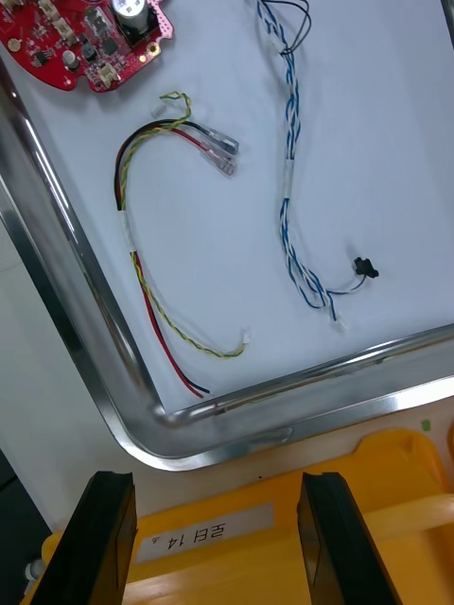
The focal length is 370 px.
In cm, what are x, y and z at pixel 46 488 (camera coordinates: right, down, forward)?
(-12.9, 14.0, 27.7)

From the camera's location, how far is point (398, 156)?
0.189 metres

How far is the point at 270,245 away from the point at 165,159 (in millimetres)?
75

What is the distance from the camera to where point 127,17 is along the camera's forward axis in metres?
0.168

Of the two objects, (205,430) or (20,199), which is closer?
(20,199)

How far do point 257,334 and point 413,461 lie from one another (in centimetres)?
11.3

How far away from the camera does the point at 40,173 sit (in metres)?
0.207

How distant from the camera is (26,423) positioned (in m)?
0.264

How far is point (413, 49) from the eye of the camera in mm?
177

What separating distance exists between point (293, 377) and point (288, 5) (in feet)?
0.642

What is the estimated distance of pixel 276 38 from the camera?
183 millimetres

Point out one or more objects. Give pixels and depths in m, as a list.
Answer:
- metal tray [71,285]: 0.207 m
- round red circuit board [85,43]: 0.183 m

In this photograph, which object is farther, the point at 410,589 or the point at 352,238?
the point at 410,589

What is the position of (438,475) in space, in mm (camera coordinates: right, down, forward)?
(125, 99, 210)

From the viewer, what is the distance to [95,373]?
0.687ft

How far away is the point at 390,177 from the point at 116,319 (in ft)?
0.565

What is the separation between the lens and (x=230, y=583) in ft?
0.893
